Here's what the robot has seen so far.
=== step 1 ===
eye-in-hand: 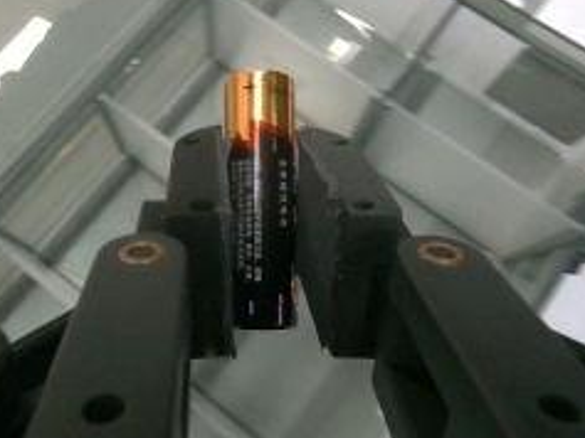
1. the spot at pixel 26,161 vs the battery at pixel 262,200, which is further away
The spot at pixel 26,161.
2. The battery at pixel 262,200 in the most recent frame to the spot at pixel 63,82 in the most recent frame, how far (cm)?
12.1 centimeters.
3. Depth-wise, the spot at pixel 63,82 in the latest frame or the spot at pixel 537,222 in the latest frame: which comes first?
The spot at pixel 537,222 in the latest frame.
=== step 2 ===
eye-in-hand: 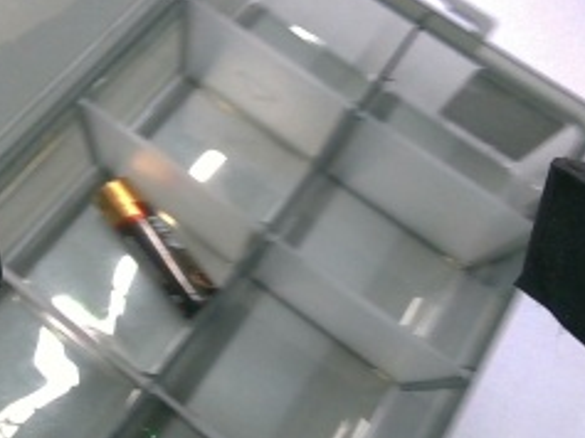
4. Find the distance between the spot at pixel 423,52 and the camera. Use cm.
19.5 centimeters.
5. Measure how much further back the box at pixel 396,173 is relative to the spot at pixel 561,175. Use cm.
8.9 centimeters.
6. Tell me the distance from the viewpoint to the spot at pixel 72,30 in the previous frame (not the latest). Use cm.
19.2 centimeters.
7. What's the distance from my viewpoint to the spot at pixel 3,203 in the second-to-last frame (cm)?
14.0 centimeters.
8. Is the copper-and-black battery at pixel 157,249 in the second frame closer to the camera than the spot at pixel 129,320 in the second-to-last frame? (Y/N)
N.
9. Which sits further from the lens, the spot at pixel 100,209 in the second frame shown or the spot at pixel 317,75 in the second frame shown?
The spot at pixel 317,75 in the second frame shown.
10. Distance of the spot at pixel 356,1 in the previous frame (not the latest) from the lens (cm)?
20.4 centimeters.
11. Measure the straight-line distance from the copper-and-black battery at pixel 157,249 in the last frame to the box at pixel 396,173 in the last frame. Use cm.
7.9 centimeters.
